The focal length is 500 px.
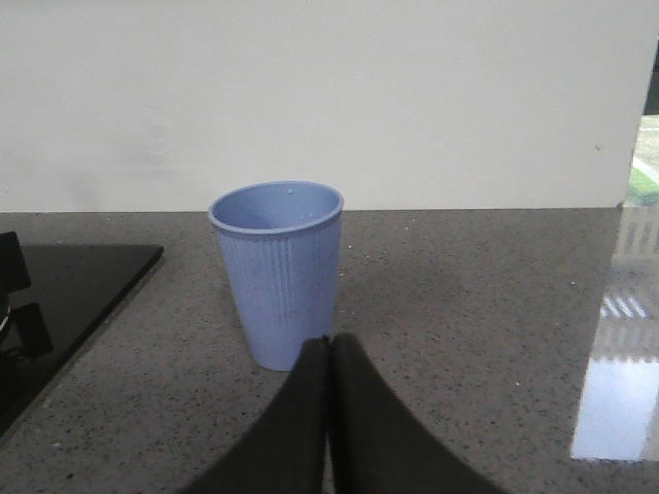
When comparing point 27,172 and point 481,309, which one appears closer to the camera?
point 481,309

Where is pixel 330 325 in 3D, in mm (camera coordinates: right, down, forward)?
(-2, 59, 333)

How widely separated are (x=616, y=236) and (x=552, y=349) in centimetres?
20.0

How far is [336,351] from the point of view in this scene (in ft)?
0.334

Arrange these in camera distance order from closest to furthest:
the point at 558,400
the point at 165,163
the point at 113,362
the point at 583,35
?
the point at 558,400
the point at 113,362
the point at 583,35
the point at 165,163

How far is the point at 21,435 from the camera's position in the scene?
0.955ft

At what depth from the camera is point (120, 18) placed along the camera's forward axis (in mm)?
504

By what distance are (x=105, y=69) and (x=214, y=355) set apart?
347 millimetres

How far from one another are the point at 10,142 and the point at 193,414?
44.5cm

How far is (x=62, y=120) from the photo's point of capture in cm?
55.6

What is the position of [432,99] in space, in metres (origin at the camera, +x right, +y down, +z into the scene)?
(0.100, -0.138, 0.508)

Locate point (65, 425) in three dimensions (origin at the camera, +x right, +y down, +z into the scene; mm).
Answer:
(-156, 110, 297)

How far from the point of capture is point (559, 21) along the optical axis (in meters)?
0.465

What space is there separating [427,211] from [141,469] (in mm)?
385

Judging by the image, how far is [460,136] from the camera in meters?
0.522

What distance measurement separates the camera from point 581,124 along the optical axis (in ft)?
1.652

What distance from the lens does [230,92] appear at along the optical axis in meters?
0.524

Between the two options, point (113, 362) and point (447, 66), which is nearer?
point (113, 362)

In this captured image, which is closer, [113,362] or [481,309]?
[113,362]

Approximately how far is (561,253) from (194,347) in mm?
324

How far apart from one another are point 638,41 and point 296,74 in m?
0.321

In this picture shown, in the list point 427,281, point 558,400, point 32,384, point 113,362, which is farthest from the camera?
point 427,281

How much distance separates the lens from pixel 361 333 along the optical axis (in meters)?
0.362
